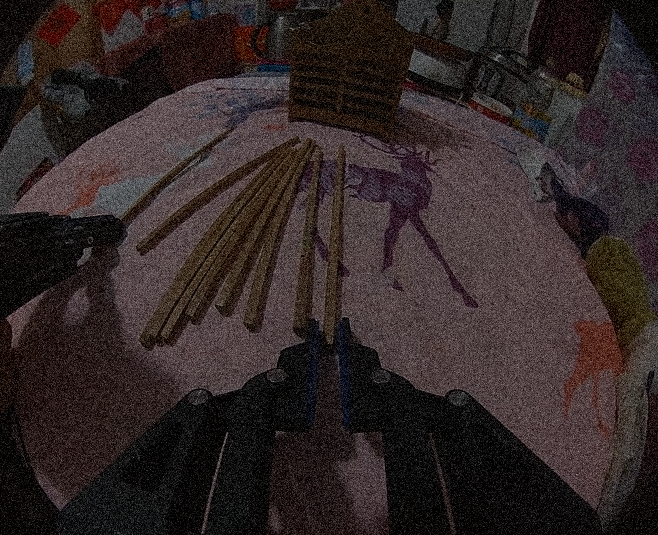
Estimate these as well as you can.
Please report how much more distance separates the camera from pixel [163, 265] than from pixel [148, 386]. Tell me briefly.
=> Roughly 47 millimetres.
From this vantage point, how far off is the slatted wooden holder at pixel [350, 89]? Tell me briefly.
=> Looks like 258 millimetres.
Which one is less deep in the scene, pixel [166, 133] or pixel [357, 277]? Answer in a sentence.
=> Pixel [357, 277] sits closer.
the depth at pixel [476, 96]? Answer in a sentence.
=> It's roughly 472 millimetres from the lens.
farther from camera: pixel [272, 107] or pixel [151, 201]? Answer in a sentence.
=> Pixel [272, 107] is the more distant one.
